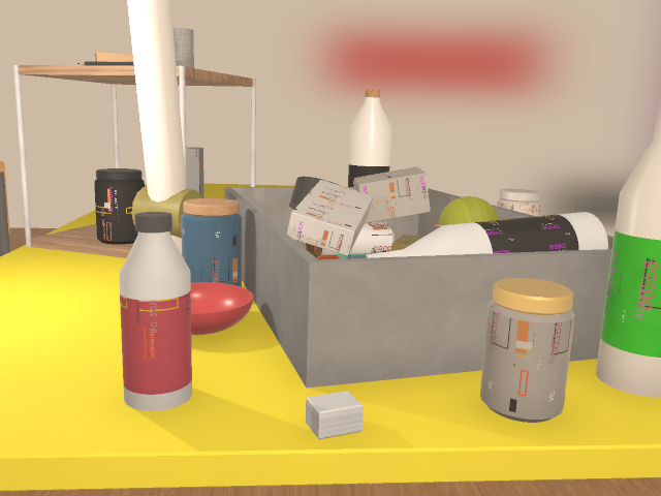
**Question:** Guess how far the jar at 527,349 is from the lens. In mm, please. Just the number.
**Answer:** 492

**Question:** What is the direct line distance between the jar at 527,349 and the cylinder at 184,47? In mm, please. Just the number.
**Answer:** 873

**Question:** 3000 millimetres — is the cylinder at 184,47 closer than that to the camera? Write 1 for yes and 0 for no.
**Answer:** 1

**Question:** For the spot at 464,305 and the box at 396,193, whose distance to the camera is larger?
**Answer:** box at 396,193

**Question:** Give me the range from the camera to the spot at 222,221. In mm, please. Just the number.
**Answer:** 780

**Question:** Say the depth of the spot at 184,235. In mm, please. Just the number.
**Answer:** 793

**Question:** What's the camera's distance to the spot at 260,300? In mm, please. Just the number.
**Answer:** 773

